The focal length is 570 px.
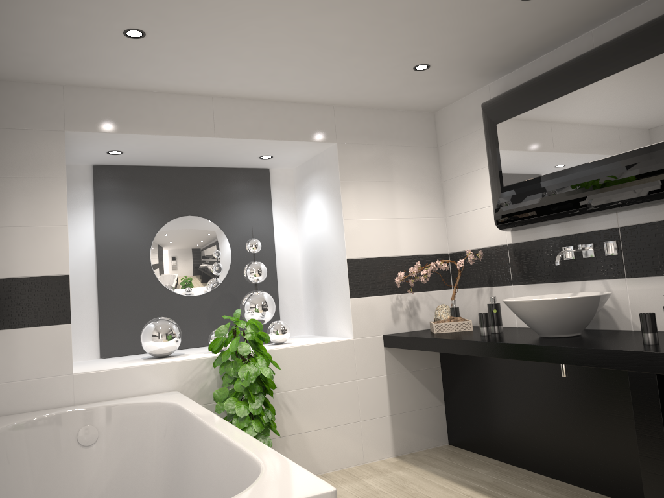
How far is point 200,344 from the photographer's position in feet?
14.3

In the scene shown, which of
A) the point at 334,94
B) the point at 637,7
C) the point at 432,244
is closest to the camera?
the point at 637,7

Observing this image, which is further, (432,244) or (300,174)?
(300,174)

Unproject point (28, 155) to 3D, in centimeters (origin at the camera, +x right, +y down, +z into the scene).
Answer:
(-173, -42, 326)

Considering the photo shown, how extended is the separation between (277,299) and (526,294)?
1.94 metres

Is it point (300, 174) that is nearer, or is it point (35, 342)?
point (35, 342)

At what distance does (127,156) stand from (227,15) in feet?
5.56

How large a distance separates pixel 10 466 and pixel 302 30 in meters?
2.56

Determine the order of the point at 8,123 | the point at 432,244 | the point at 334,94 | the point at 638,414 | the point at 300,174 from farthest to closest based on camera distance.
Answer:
the point at 300,174
the point at 432,244
the point at 334,94
the point at 8,123
the point at 638,414

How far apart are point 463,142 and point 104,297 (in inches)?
112

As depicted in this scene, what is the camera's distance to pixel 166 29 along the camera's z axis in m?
2.82

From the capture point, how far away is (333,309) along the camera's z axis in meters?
4.27

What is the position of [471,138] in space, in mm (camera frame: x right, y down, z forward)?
(1017, -667, 4182)

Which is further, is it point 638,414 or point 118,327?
point 118,327

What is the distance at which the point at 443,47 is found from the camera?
10.9 ft

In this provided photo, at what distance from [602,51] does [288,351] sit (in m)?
2.54

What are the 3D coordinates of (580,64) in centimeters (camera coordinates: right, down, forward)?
(131, -88, 305)

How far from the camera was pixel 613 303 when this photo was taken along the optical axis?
3.16m

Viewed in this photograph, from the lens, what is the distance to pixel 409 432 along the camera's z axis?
4097 millimetres

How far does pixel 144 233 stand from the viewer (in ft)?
14.0

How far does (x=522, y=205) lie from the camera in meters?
3.44

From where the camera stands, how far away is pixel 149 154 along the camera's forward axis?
4045 millimetres

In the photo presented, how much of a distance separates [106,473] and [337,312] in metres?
1.83
